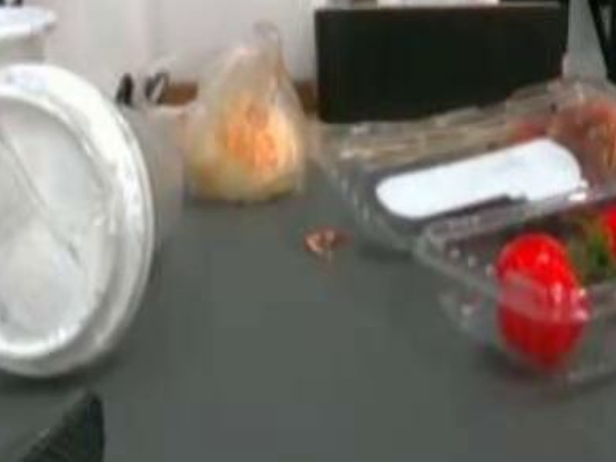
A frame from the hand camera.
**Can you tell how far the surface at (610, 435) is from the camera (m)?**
Roughly 0.252m.

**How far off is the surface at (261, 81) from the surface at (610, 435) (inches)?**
About 11.9in apart.

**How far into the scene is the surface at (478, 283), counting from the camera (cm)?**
Approximately 29.3cm.

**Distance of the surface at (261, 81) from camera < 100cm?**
yes

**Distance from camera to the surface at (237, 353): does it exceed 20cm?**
yes

